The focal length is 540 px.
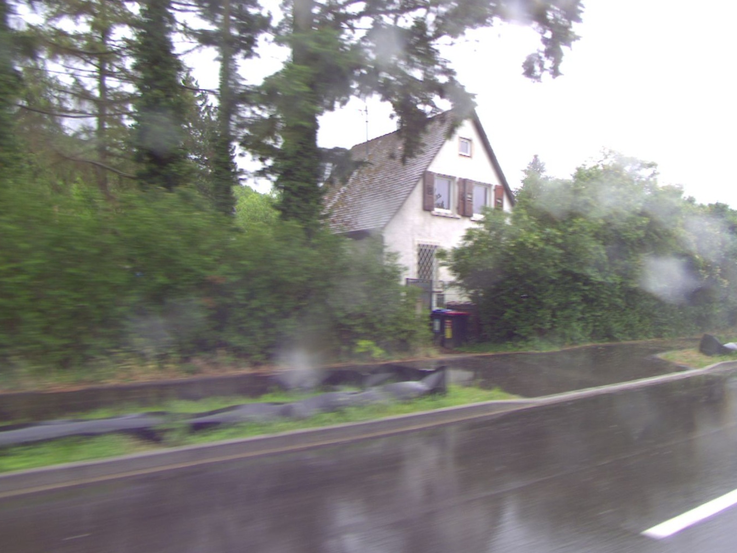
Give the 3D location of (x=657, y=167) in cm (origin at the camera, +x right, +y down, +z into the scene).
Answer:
(876, -316, 1623)

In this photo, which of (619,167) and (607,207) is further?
(619,167)

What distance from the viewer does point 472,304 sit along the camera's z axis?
1617 centimetres

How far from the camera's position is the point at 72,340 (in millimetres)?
9423

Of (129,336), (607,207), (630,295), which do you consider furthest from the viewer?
(630,295)

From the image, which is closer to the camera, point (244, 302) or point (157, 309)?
point (157, 309)

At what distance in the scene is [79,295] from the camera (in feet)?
26.5

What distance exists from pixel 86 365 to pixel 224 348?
7.01ft

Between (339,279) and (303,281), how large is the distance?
68 cm

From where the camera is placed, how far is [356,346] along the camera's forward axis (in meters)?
11.1

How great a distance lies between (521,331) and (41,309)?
36.1 ft

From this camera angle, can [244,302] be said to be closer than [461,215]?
Yes

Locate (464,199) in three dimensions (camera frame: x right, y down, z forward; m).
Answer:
(3.88, -2.97, 21.62)

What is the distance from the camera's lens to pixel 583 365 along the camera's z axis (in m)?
14.8

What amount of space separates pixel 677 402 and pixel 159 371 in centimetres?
1618

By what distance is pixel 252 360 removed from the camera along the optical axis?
31.9ft

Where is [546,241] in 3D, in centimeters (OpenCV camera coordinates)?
(413, -77, 1251)

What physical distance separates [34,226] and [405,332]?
7.17m

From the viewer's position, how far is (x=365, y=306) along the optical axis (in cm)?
1093

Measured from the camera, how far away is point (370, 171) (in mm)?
23477

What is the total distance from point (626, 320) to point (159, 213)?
13480 millimetres

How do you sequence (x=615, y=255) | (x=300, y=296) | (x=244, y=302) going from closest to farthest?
(x=244, y=302), (x=300, y=296), (x=615, y=255)

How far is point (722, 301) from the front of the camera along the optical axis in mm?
19286
